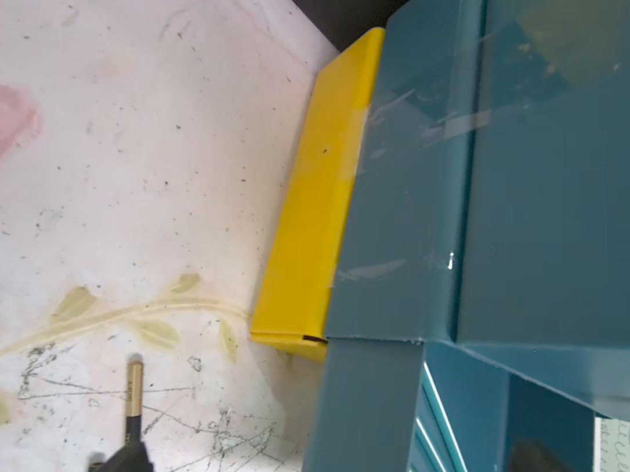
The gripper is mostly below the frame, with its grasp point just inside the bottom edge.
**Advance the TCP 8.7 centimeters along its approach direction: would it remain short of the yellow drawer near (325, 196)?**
Yes.

